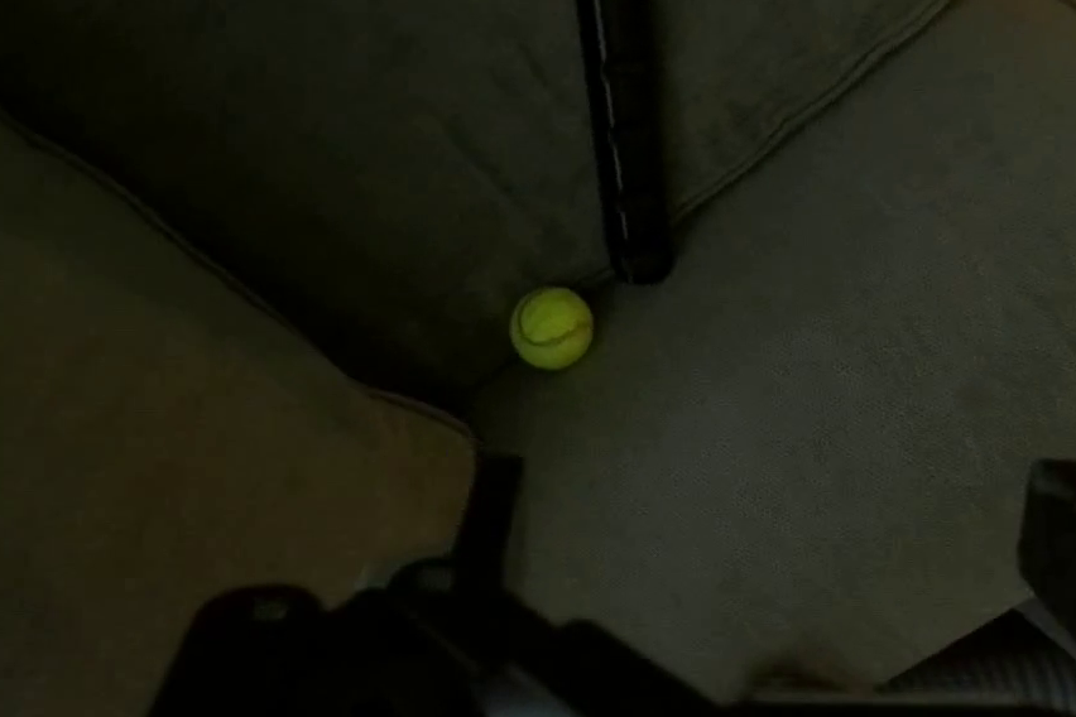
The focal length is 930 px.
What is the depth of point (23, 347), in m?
0.442
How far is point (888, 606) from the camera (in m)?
0.572
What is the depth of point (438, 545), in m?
0.631
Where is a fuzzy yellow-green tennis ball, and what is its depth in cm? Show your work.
Pixel: (552, 327)
Edge pixels: (509, 328), (594, 328)
Span in the image = 594 - 509 = 85 px
Physical span ≈ 6.3 cm
Depth = focal length × physical span / span in the image = 930 × 6.3 / 85 = 68.9 cm
